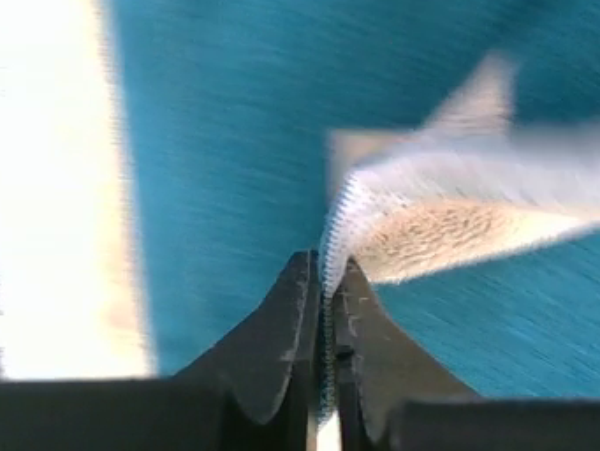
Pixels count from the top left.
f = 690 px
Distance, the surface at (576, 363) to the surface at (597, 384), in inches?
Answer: 0.4 inches.
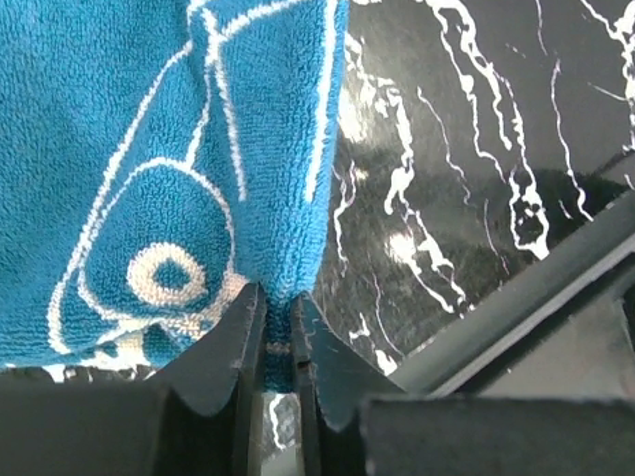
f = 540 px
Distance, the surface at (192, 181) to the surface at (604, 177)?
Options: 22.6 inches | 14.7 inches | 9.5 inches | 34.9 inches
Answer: 9.5 inches
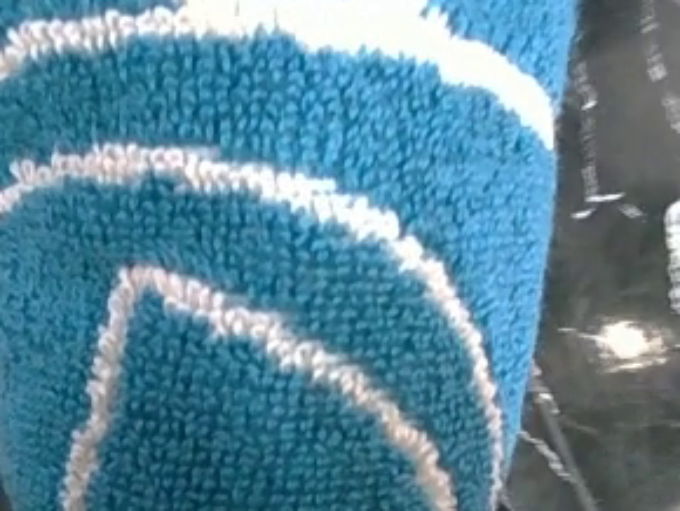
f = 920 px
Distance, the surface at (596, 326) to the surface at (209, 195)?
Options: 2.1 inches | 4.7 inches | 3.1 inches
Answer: 4.7 inches
